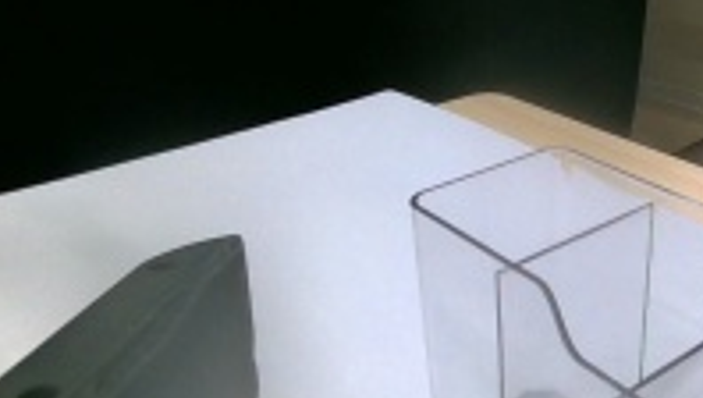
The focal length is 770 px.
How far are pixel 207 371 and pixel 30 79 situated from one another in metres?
0.86

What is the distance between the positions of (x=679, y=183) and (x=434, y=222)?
32.3 centimetres

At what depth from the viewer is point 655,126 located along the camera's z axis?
5.646ft

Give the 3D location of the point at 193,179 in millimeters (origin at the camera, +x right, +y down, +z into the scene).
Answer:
(-94, -12, 509)

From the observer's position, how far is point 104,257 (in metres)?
0.43

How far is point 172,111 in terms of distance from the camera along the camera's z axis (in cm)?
95.9

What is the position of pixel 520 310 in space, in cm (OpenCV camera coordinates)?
(4.1, 2.7, 18.4)

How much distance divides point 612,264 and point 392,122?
1.196ft

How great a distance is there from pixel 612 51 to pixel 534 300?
1230 millimetres

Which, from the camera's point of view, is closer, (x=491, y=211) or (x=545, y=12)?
(x=491, y=211)

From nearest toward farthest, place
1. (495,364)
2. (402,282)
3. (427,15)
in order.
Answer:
(495,364)
(402,282)
(427,15)

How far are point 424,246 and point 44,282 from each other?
0.845 ft

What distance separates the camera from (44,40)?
874mm

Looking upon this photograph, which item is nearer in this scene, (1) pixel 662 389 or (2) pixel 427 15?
(1) pixel 662 389

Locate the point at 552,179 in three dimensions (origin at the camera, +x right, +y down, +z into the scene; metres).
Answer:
(0.064, -0.006, 0.240)

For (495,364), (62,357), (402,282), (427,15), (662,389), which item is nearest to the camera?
(62,357)

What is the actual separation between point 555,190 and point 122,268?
0.826 feet

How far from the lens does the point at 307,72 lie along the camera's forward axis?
1.05 meters

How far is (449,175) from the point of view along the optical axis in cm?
47.5

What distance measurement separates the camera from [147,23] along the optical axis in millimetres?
930

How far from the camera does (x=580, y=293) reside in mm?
209

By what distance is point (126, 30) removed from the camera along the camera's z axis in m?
0.92

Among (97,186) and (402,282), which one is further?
(97,186)
